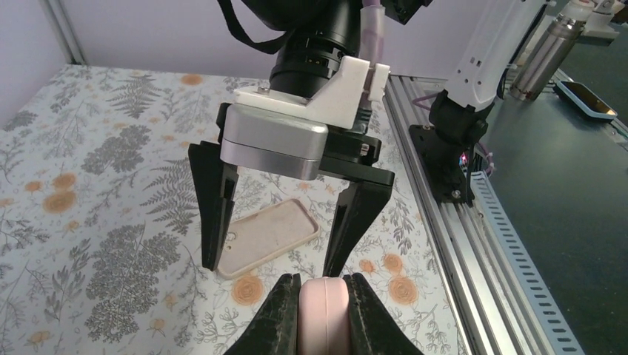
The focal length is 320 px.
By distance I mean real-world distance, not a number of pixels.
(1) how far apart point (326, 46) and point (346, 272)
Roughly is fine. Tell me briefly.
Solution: Best guess: 32 cm.
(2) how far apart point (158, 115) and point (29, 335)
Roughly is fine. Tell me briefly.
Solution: Best guess: 39 cm.
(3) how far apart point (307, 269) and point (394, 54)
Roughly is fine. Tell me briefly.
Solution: Best guess: 59 cm.
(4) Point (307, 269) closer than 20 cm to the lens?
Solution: No
